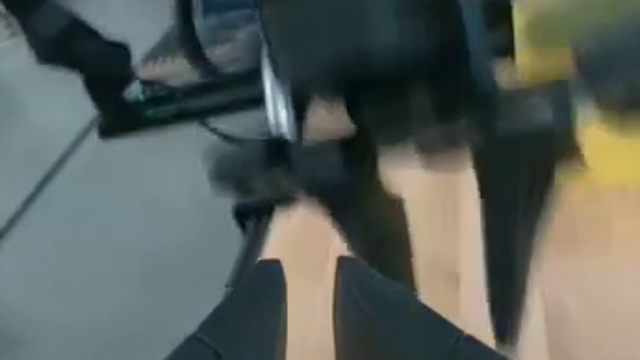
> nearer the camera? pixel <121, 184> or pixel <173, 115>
pixel <173, 115>
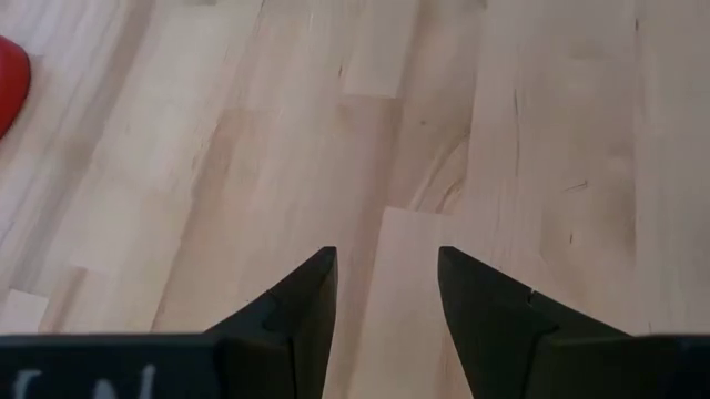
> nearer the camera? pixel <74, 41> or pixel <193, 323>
pixel <193, 323>
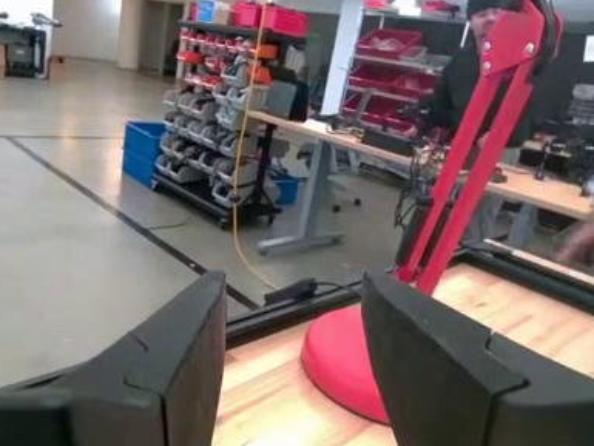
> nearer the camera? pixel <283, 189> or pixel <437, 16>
pixel <283, 189>
